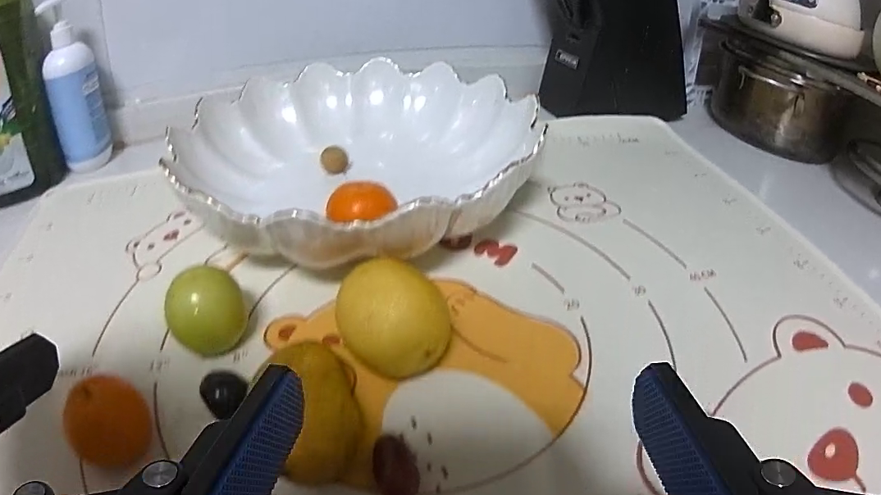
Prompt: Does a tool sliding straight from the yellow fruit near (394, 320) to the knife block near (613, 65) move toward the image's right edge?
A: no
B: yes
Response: B

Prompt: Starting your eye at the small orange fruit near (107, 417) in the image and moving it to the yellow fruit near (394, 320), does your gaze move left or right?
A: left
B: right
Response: B

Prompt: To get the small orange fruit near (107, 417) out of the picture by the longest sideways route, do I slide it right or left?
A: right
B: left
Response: A

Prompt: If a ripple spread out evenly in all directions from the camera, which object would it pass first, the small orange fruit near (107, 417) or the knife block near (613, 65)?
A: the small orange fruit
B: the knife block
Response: A

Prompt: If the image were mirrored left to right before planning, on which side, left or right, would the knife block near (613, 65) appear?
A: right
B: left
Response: B

